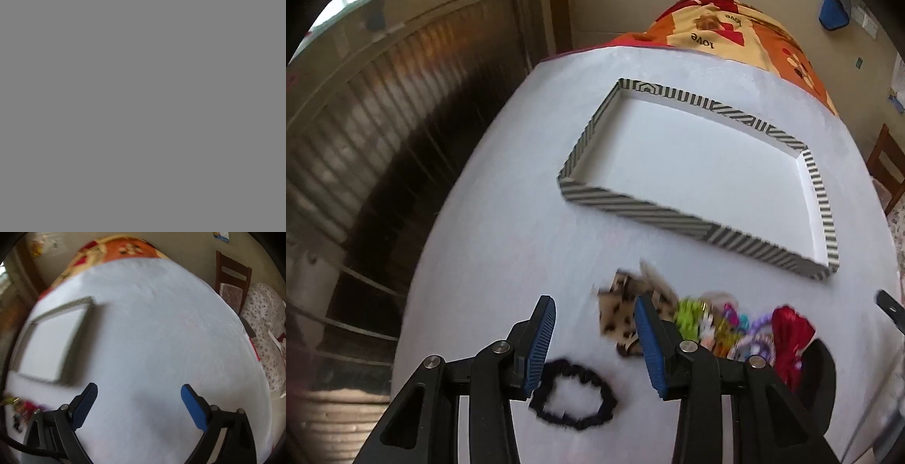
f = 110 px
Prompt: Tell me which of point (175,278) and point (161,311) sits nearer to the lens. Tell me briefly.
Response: Going with point (161,311).

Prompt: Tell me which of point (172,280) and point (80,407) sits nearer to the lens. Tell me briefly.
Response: Going with point (80,407).

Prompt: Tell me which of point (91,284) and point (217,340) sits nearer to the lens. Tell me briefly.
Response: Going with point (217,340).

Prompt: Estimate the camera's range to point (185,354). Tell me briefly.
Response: Approximately 6.8 inches.

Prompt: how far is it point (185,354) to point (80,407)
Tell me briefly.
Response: roughly 6.6 inches

